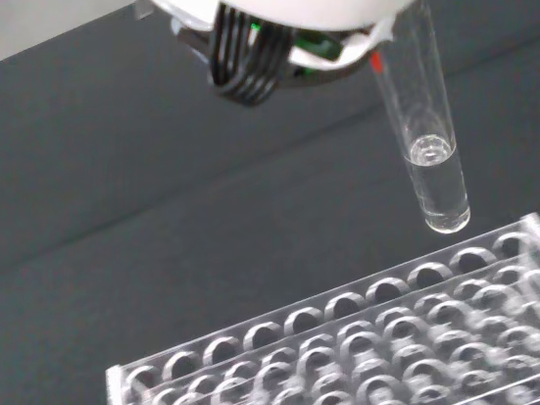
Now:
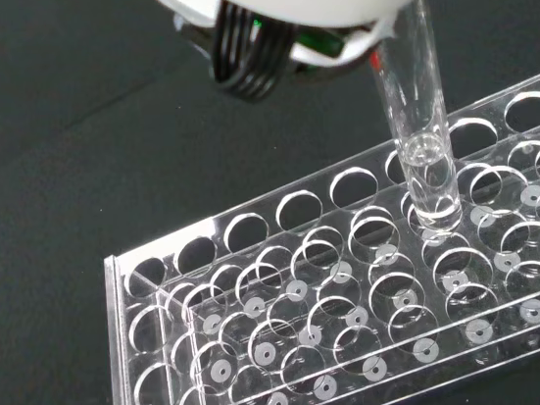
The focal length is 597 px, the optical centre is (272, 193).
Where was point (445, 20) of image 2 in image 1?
[386, 182]
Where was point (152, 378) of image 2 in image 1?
out of view
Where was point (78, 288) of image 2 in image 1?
[73, 386]
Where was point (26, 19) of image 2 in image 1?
[39, 140]
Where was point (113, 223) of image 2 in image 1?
[107, 329]
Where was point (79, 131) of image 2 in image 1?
[82, 245]
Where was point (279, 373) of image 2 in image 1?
out of view
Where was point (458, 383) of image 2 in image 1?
out of view
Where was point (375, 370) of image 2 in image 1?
out of view
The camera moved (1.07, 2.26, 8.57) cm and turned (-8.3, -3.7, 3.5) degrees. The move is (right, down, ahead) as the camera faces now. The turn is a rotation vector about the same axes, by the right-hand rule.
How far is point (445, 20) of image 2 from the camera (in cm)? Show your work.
Match in image 1: (386, 182)
Lens distortion: small
Corrected for the turn = (386, 182) rotated by (8.3, 3.7, -3.5) degrees = (425, 85)
Parallax in y = 85 - 20 = 65 px
Pixels from centre = 85 - 193 = -108 px
Depth = (focal length · move down - pixels from centre · move ahead) / parallax = (597 · 2.26 - (-108) · 8.57) / 65 = (1349.22 - (-925.56)) / 65 = 2274.78 / 65 = 35.0 cm
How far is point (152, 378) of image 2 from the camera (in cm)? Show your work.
Match in image 1: out of view, so can't triangulate
Depth by eye ≈ 24.1 cm
